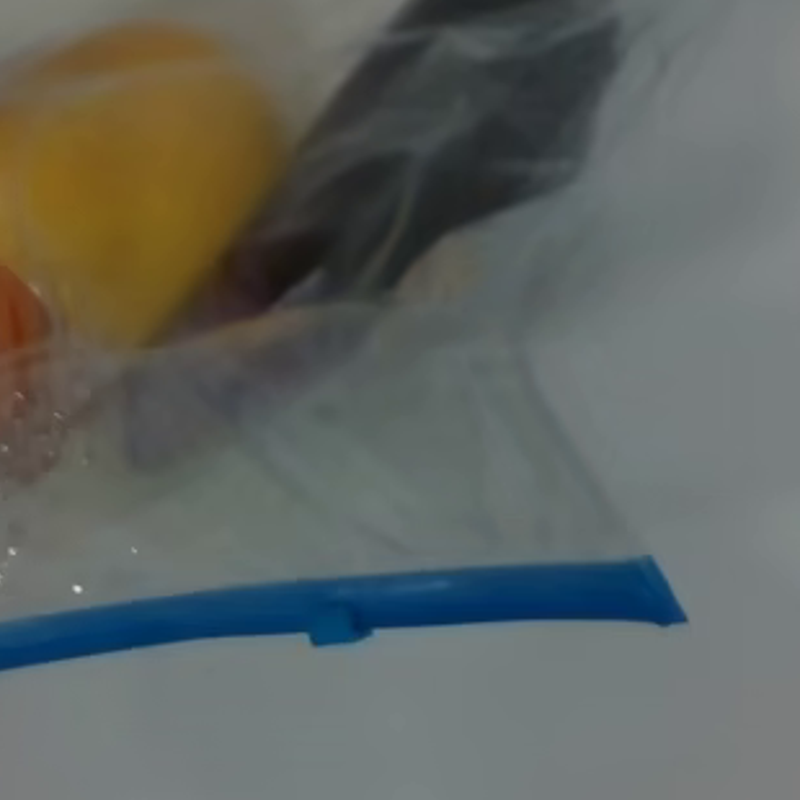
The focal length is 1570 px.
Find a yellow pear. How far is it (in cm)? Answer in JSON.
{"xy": [109, 174], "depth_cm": 30.8}
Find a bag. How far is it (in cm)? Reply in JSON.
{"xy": [132, 354], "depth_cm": 32.5}
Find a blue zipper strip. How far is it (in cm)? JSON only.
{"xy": [334, 612], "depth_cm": 30.6}
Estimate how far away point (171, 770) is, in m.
0.32
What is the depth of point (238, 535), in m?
0.32
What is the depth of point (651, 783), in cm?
26.4
